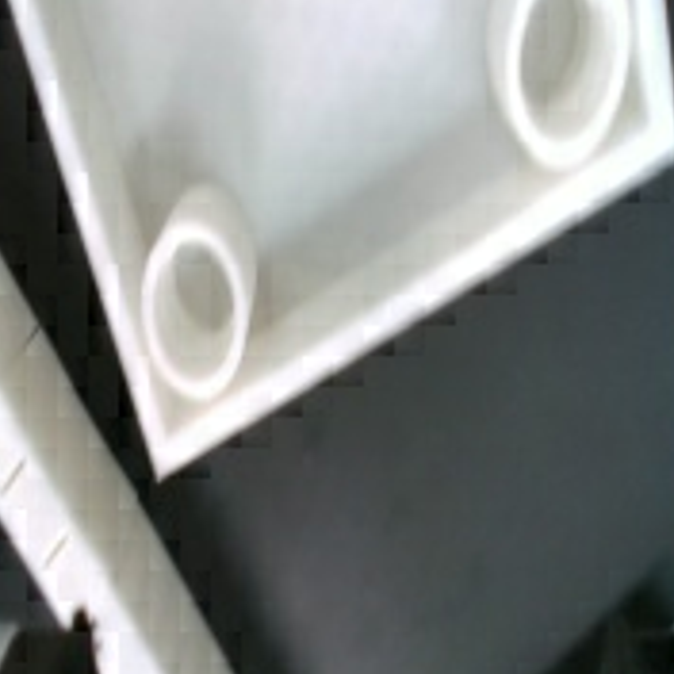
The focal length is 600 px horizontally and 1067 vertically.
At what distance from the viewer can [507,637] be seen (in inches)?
9.55

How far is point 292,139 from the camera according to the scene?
198 millimetres

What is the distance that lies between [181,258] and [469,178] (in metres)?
0.097

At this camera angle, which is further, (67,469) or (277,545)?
(277,545)

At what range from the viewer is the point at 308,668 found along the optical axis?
0.806ft

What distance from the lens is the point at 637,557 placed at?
0.234 metres

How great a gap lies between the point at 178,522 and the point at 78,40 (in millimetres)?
105

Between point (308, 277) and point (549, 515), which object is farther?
point (549, 515)

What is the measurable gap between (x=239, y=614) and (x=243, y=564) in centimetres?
1.3

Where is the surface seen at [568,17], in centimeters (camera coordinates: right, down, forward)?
(7.1, -5.5, 19.0)

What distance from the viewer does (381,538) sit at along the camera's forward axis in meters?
0.233

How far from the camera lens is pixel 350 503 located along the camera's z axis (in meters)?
0.230

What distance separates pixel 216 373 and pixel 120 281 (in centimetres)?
3.2

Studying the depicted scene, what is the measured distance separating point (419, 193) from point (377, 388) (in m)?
0.043

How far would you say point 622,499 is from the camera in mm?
229

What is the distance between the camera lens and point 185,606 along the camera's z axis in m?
0.232

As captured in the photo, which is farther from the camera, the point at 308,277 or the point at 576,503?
the point at 576,503

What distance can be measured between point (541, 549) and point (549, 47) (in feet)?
0.345

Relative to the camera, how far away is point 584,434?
0.223 metres

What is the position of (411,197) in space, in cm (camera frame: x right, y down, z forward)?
(2.5, -2.6, 20.2)

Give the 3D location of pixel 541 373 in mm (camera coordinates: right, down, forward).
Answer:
(72, 7, 218)
